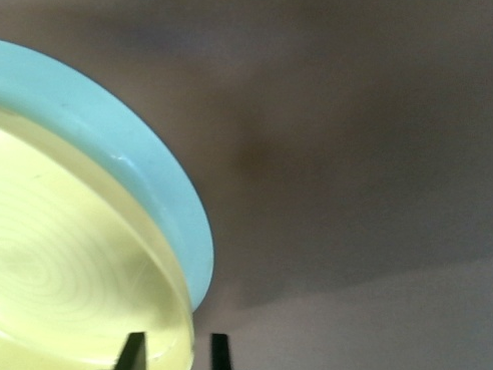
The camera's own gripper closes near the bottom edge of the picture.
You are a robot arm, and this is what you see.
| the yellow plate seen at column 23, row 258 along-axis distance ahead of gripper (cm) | 1.9 |
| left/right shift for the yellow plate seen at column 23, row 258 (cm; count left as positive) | 7.2 |
